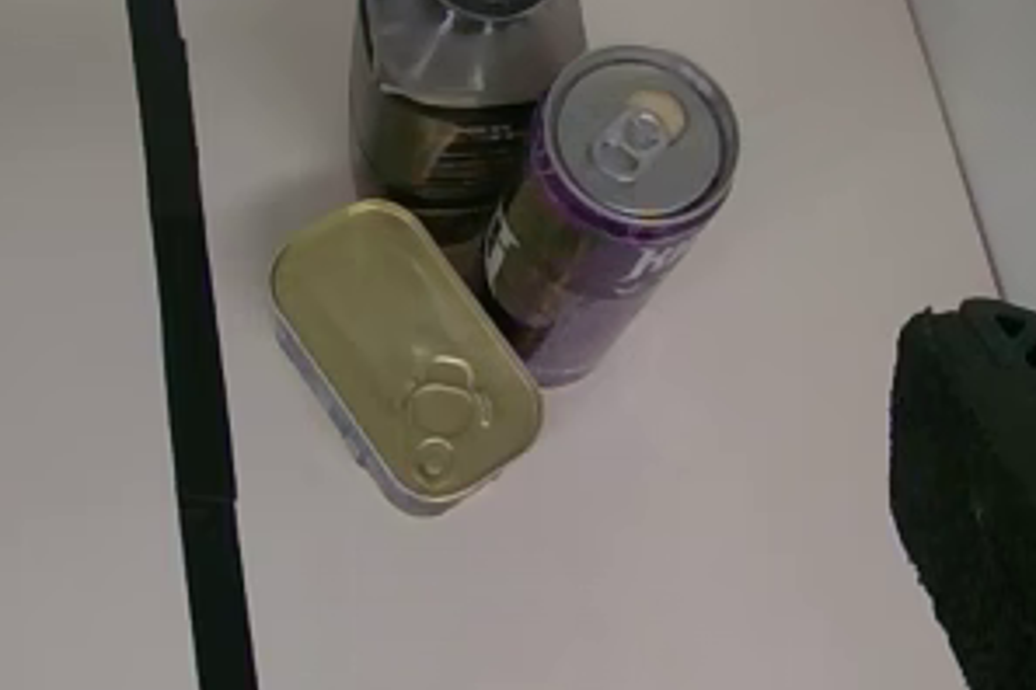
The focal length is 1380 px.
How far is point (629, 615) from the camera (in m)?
0.47
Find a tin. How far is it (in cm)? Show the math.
Position in the image: (406, 360)
Opposite edges: (310, 223), (486, 478)
Size in pixels = sqrt((486 - 310)**2 + (478 - 223)**2) = 310 px
Real size ~ 10.1 cm
Distance from the camera = focal length * real size / size in pixels = 1380 * 10.1 / 310 = 45.0 cm
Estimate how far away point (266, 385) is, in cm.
47.9
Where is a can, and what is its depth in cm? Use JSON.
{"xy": [605, 200], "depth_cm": 36.1}
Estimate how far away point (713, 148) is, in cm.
37.1
